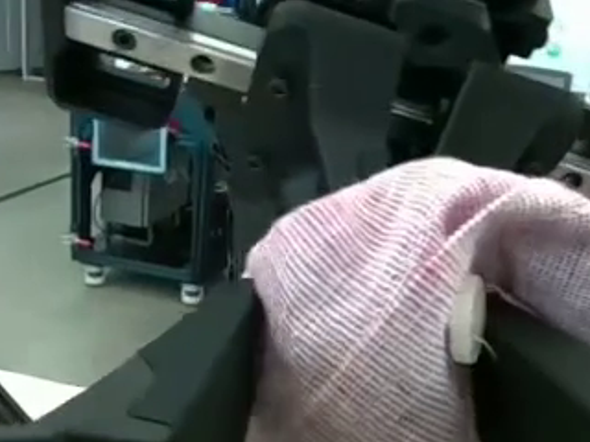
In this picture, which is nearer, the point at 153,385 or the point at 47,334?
the point at 153,385

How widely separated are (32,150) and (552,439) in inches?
200.43

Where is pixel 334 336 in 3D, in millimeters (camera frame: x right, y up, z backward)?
(6, -16, -85)

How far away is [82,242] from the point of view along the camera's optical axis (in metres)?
2.601

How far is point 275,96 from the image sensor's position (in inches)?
5.55

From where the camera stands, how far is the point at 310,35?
13.3 centimetres

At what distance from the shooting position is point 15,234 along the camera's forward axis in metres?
3.082

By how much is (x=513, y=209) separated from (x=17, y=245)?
3.197 m

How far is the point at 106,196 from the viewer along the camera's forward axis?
259.0cm

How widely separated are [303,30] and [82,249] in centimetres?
263.6

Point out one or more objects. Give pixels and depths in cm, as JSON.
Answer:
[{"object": "cloth", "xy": [450, 330], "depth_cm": 8.6}]

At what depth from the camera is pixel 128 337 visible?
2.235m

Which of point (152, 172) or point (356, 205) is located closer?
point (356, 205)

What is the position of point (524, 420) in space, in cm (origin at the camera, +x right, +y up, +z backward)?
(3.0, -2.7, -7.9)

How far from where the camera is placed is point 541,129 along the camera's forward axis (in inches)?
5.47

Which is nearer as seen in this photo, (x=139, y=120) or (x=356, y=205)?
(x=356, y=205)

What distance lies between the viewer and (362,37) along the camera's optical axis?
135mm

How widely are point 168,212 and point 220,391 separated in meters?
2.673
